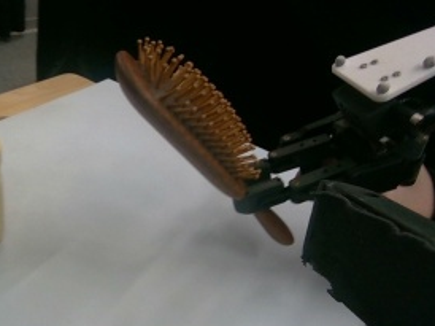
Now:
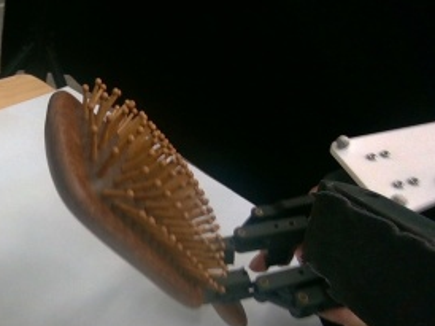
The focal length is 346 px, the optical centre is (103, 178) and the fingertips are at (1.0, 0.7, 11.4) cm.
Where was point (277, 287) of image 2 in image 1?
[307, 184]
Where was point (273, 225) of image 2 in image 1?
[299, 144]
